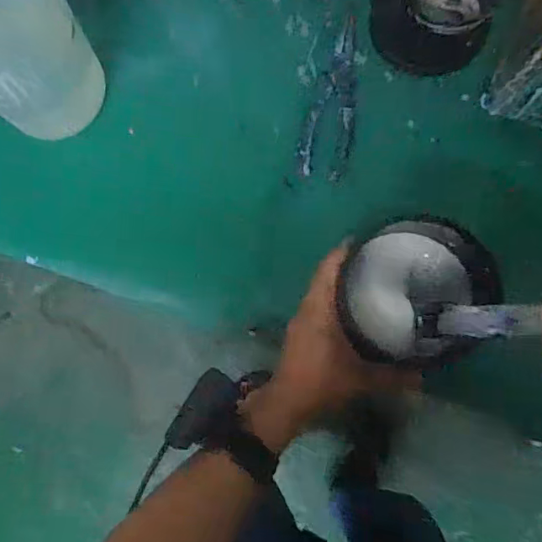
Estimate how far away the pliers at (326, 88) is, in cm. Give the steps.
Edges: (351, 15), (308, 178)
Real size across the view: about 17.8 cm
Size in pixels = sqrt((351 - 308)^2 + (178 - 15)^2) = 169 px
Focal length: about 500 px
Depth = focal length * real size / size in pixels = 500 * 17.8 / 169 = 52.7 cm
